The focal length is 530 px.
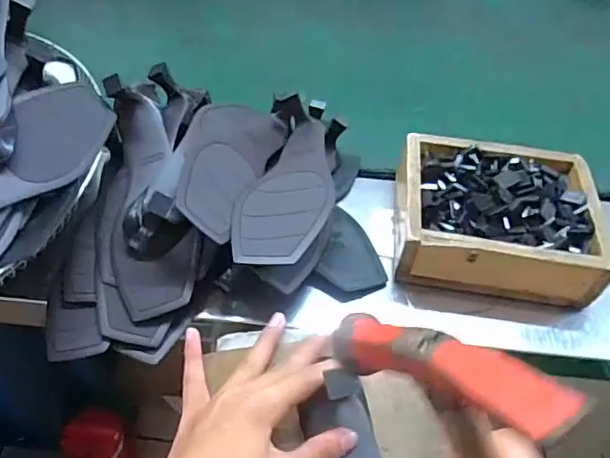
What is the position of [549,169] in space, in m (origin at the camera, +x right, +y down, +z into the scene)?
(0.245, -0.059, 0.537)

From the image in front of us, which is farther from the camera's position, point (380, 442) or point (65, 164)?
point (65, 164)

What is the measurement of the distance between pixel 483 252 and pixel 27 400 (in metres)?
0.813

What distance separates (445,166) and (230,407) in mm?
320

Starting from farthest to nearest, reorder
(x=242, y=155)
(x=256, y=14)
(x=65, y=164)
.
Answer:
(x=256, y=14) → (x=242, y=155) → (x=65, y=164)

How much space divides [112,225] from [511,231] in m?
0.367

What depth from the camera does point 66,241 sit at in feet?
1.603

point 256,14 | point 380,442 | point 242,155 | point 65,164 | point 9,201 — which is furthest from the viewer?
point 256,14

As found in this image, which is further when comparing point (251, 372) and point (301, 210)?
point (301, 210)

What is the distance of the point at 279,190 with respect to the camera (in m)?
0.483

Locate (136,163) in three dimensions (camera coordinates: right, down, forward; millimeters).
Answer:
(-163, -64, 508)

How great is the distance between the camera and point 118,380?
96.8cm

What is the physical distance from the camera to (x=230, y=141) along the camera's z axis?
1.734 feet

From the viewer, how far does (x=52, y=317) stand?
452mm

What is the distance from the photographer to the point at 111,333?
440 millimetres

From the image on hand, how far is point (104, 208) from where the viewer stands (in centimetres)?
50.0

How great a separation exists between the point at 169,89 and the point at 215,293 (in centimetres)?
22.9

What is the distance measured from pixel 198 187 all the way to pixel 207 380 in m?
0.162

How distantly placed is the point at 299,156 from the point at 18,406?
71.3 centimetres

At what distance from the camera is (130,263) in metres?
0.464

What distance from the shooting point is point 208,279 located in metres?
0.466

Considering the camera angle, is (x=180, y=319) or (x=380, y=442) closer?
(x=380, y=442)

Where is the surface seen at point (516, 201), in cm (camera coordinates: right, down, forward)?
(19.6, -2.5, 49.6)
